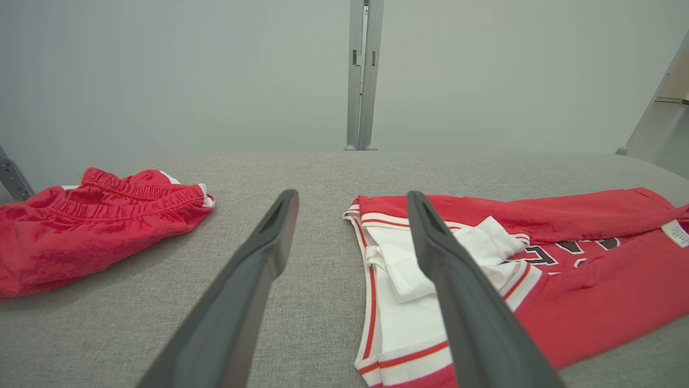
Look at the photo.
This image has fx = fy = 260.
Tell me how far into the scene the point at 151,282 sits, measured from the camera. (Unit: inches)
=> Around 8.9 inches.
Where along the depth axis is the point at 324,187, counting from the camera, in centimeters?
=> It's roughly 35.1 centimeters from the lens.
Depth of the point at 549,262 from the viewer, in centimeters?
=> 24.5 centimeters.
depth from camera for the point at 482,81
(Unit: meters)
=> I'd say 0.733 meters.
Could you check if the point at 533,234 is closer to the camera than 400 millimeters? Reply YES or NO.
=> YES
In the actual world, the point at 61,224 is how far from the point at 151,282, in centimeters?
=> 9.5 centimeters or so.
